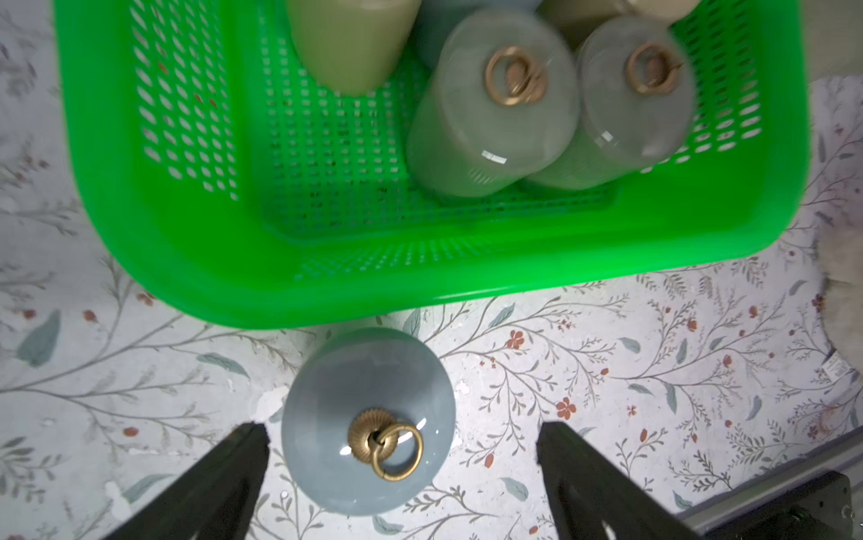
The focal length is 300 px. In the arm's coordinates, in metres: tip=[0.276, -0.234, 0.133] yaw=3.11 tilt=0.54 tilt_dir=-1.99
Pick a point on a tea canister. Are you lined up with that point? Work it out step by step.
Tea canister: pixel (369, 421)
Where the gripper would land: (393, 395)
Error right in the image ≈ -0.010 m
Error up in the image ≈ -0.008 m
Image right, in the arm's axes = (cos(yaw), sin(yaw)) = (cos(3.11), sin(3.11)) = (-1.000, 0.032)
Image up, in the arm's axes = (-sin(yaw), cos(yaw)) = (-0.032, -1.000)
Move = error right × image right + error up × image up = -0.010 × (-1.000, 0.032) + (-0.008) × (-0.032, -1.000) = (0.010, 0.008) m
Goal = tip + move = (0.276, -0.234) + (0.010, 0.008) = (0.286, -0.226) m
Length of the move = √(0.010² + 0.008²) = 0.013 m
Lined up (within 0.02 m)? 0.013 < 0.02, so yes
